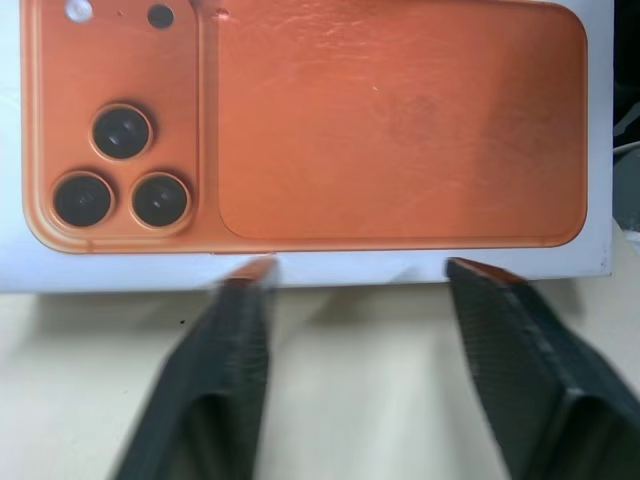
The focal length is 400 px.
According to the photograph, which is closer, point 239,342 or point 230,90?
point 239,342

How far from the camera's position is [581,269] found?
4.58 inches

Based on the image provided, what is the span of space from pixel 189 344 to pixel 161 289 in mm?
44

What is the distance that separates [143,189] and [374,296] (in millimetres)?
76

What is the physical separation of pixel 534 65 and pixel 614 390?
94 millimetres

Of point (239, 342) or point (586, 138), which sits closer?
point (239, 342)

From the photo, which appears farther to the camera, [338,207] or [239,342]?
[338,207]

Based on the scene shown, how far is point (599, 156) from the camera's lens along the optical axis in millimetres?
119

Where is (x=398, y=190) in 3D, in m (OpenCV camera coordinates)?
(0.023, -0.014, 0.111)

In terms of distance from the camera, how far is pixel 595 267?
11.7 cm

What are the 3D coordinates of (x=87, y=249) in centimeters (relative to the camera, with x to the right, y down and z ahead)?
(-6.0, 0.3, 10.2)

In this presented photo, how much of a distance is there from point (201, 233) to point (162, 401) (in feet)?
0.176

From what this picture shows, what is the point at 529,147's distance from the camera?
115 millimetres

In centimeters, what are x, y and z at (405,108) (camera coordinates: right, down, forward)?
(2.5, -3.7, 11.2)

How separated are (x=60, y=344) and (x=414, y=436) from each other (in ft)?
0.339

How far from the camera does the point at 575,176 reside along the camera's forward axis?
11.7 centimetres

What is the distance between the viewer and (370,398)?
0.368 ft

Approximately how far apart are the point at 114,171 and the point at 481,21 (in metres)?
0.111

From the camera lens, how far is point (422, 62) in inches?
4.39

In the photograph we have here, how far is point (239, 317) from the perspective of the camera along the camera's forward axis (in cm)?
7.1

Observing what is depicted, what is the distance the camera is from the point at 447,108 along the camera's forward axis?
4.46 inches
